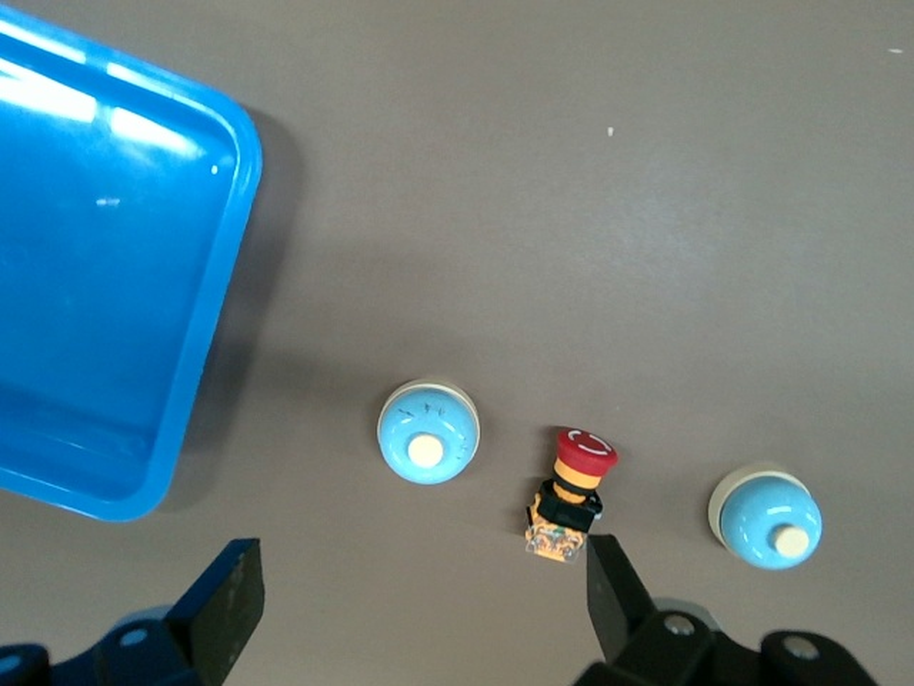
Estimate the sideways and vertical offset of the tray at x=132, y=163 from the gripper's line of sight.
Jog 18.2 cm to the left and 14.8 cm up.
would 9 cm of forward travel leave the gripper short of the tray
yes
